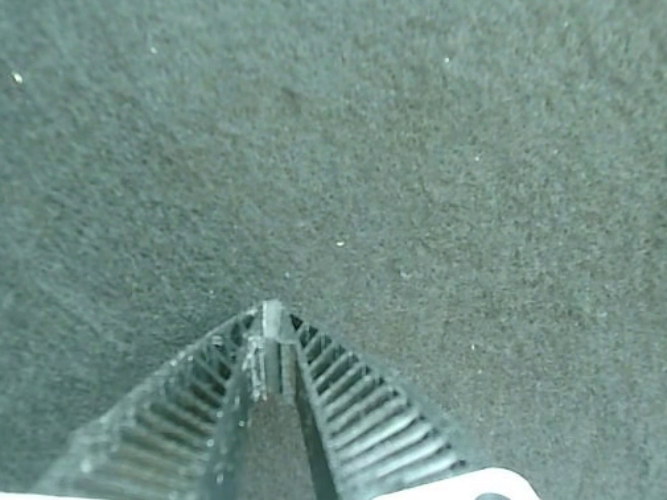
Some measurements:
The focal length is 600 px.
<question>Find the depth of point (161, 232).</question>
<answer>6 inches</answer>
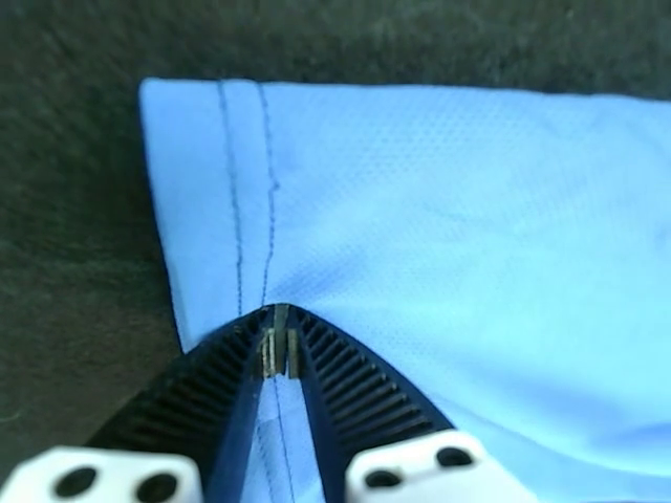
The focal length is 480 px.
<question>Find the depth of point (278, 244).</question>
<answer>5 inches</answer>
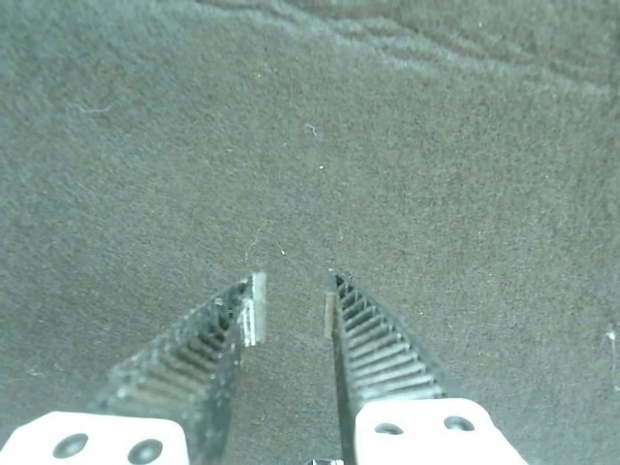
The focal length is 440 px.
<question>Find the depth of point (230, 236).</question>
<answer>8 inches</answer>
